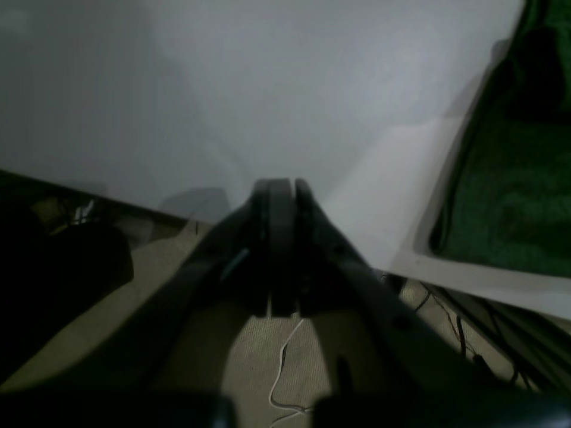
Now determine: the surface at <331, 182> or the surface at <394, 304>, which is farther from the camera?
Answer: surface at <331, 182>
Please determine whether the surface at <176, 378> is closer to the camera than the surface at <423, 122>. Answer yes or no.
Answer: yes
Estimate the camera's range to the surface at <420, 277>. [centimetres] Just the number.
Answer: 18.7
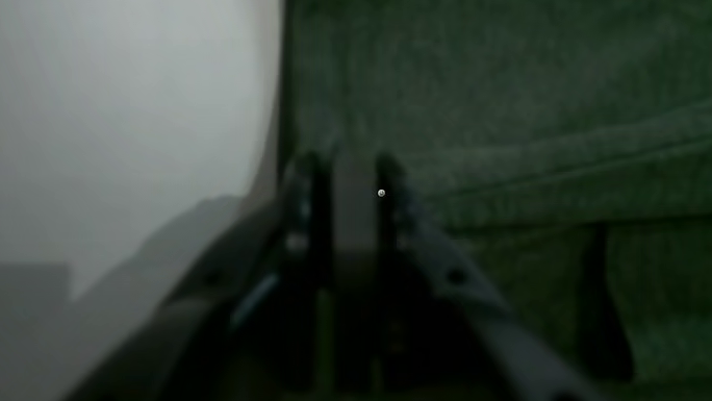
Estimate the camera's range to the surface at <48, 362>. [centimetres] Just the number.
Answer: 18.0
